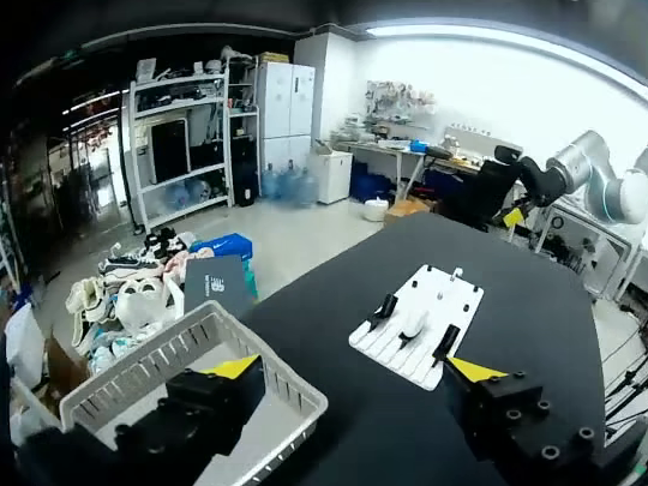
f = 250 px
Prompt: How far does the camera sit from the case at [411, 322] (m)?
Response: Looks like 0.36 m.

Prompt: Does the spot at [281, 462] or the spot at [312, 213] sit farther from the camera?
Response: I'd go with the spot at [312, 213].

Prompt: Compare the depth of the spot at [322, 238] and the grey slatted basket at [298, 402]. Which is farther?
Response: Probably the spot at [322, 238].

Prompt: need distance the case at [411, 322] to the grey slatted basket at [298, 402]
Answer in m.
Response: Estimated: 0.20 m.

Prompt: Which has the larger depth value, the spot at [251, 303] or the spot at [258, 199]?
Response: The spot at [258, 199] is deeper.

